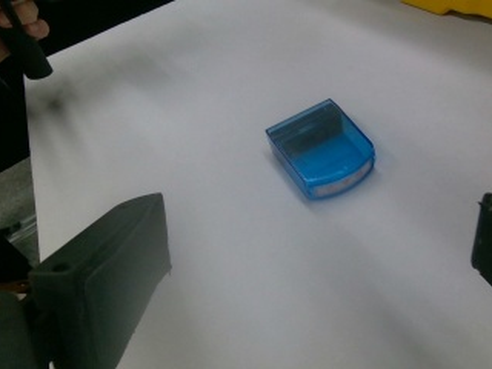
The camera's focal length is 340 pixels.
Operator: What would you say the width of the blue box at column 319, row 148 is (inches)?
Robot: 2.1 in
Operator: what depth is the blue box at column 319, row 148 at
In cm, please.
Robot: 20.3 cm
